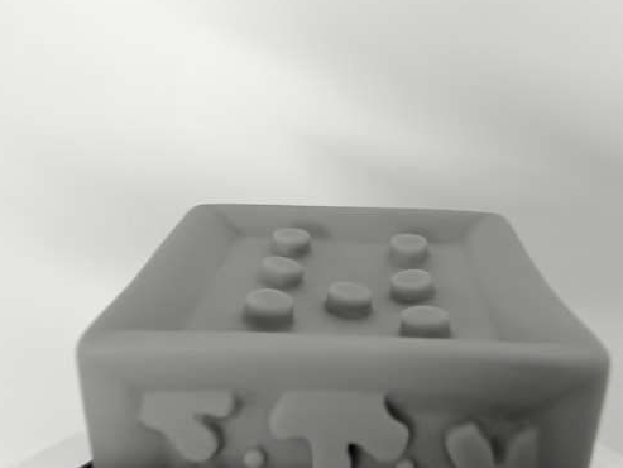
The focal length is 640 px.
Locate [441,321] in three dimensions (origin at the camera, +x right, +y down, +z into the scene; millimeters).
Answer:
(15, 10, 74)

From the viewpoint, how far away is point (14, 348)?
0.772 feet

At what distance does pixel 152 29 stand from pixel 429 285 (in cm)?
15.2

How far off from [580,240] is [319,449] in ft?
0.545

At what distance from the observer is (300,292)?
8.6cm

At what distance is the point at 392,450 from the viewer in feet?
0.238

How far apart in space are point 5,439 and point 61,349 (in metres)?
0.044

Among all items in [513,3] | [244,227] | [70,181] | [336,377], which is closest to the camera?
[336,377]

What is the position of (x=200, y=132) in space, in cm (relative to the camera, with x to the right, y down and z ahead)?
(-3.6, -3.3, 21.0)

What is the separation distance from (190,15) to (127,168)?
5.3 cm

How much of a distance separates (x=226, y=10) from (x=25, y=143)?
0.259ft

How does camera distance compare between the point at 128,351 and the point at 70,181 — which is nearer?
the point at 128,351

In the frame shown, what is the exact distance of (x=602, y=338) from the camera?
0.220 metres

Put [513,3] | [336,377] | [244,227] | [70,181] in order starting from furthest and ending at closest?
1. [70,181]
2. [513,3]
3. [244,227]
4. [336,377]

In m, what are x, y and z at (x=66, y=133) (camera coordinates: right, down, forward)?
(-0.079, -0.033, 0.213)

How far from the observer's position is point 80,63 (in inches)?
8.15

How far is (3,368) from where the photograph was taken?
238 mm

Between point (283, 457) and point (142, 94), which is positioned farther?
point (142, 94)

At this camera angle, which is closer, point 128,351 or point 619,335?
point 128,351

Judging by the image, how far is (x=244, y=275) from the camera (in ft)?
0.297

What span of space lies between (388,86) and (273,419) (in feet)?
0.489

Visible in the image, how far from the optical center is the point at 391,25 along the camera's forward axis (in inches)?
7.77

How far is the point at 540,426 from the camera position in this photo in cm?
7.2
